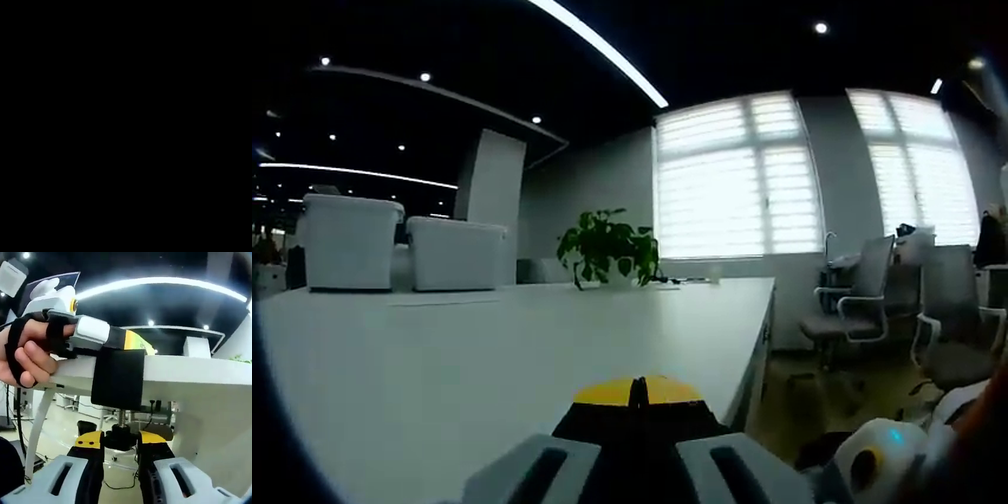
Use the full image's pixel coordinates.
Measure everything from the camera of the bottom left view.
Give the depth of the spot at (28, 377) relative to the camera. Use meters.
0.088 meters
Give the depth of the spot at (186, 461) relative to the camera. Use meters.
0.047 meters
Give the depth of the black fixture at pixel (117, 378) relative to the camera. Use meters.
0.094 meters
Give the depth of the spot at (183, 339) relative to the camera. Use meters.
3.360 meters
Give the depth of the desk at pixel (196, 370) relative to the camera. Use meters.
0.084 meters
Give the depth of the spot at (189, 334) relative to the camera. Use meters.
3.071 meters
